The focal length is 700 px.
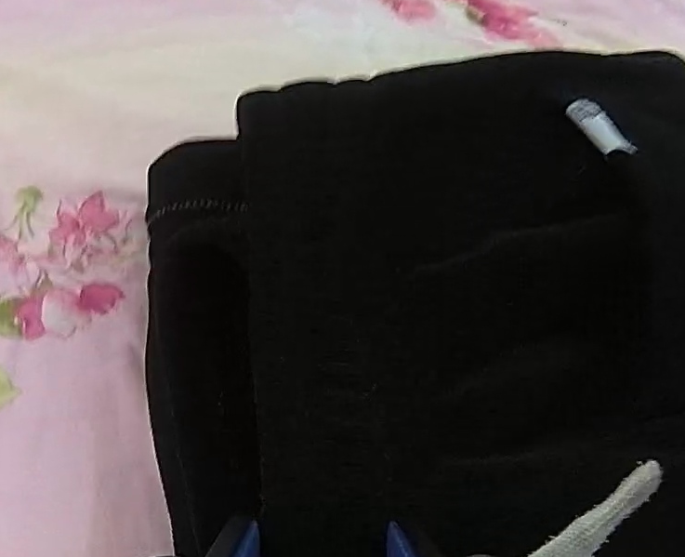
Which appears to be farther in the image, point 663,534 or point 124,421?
point 124,421

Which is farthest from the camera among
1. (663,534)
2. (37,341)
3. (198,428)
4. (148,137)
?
(148,137)

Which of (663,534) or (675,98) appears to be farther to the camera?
(675,98)

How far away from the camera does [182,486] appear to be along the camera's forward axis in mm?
206

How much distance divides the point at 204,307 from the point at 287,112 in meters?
0.070

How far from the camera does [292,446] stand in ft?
0.575

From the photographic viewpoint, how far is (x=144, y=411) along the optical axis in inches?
9.85

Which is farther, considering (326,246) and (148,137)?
(148,137)

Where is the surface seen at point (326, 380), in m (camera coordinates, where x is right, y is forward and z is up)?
(-0.004, 0.187, -0.028)

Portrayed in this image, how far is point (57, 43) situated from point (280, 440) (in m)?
0.325

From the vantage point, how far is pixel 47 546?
0.693 ft

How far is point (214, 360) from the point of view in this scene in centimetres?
22.0

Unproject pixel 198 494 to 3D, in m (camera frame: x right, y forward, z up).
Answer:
(-0.044, 0.200, -0.065)

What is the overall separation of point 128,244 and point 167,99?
98 millimetres

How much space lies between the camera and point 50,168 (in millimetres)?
320

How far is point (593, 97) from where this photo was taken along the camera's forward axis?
25.3 cm

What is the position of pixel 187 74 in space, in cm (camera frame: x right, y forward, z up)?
(-8.5, 36.9, 11.5)

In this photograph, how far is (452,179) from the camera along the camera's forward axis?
0.729 feet

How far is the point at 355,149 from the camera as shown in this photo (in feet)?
0.725

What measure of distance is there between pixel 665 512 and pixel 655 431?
2.7 cm

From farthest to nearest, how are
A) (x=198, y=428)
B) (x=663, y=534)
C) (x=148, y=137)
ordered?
1. (x=148, y=137)
2. (x=198, y=428)
3. (x=663, y=534)

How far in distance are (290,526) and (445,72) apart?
0.169 meters

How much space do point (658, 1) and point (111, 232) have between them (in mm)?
448
